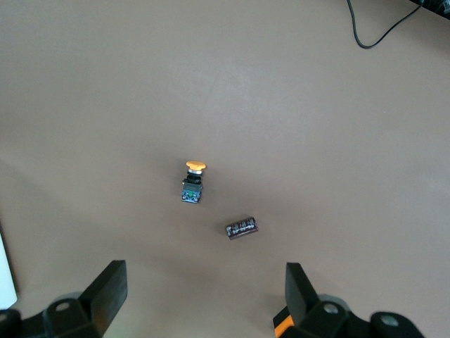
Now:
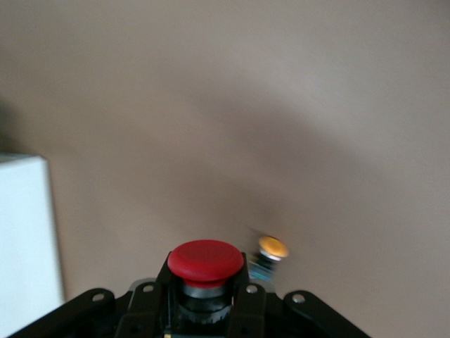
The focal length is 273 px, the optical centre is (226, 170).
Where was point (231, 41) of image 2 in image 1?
[129, 15]
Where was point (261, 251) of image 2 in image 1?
[189, 170]
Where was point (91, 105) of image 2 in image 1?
[23, 89]
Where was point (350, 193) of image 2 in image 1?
[242, 109]
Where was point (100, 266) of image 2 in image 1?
[54, 239]
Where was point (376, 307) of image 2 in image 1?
[288, 196]
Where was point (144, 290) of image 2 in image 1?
on the gripper
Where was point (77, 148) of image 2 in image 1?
[15, 130]
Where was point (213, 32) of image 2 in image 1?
[114, 11]
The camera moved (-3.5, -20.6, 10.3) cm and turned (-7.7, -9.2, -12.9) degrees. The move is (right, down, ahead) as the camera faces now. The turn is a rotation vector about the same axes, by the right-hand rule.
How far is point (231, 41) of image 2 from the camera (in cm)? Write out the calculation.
Same point in image 1: (129, 15)
Lens distortion: small
With the camera's turn undone = (129, 15) rotated by (7.7, 9.2, 12.9) degrees = (212, -46)
Disparity in y = -46 - 41 = -87 px
Pixels from centre = -46 - 170 = -216 px
Depth = (focal length × move down - pixels from centre × move ahead) / disparity = (273 × (-20.6) - (-216) × 10.3) / (-87) = (-5623.8 - (-2224.8)) / (-87) = -3399 / (-87) = 39.1 cm
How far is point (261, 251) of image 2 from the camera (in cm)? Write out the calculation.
Same point in image 1: (189, 170)
Lens distortion: small
With the camera's turn undone = (189, 170) rotated by (7.7, 9.2, 12.9) degrees = (238, 130)
Disparity in y = 130 - 251 = -121 px
Pixels from centre = 130 - 170 = -40 px
Depth = (focal length × move down - pixels from centre × move ahead) / disparity = (273 × (-20.6) - (-40) × 10.3) / (-121) = (-5623.8 - (-412)) / (-121) = -5211.8 / (-121) = 43.1 cm
